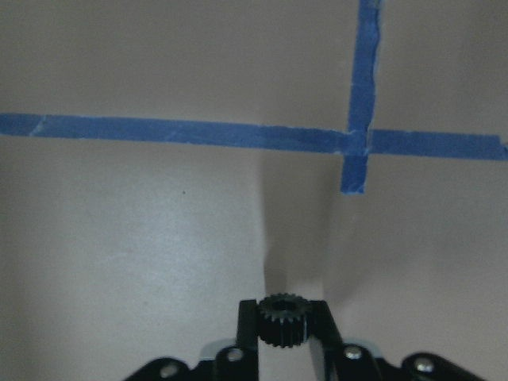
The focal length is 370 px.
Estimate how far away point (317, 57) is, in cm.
14.5
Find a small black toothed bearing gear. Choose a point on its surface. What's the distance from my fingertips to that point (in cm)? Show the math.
Where the fingertips would meet: at (282, 323), depth ≈ 16.0 cm
Small black toothed bearing gear: at (284, 325), depth ≈ 13.5 cm
Forward = object depth - fingertip depth = 13.5 - 16.0 = -2.5 cm
Right of the fingertips ≈ -0.1 cm
Down from the fingertips ≈ -0.9 cm
Straight-line distance = √(forward² + right² + down²) = √((-2.5)² + (-0.1)² + (-0.9)²) = 2.7 cm
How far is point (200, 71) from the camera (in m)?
0.151
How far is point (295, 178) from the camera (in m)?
0.157
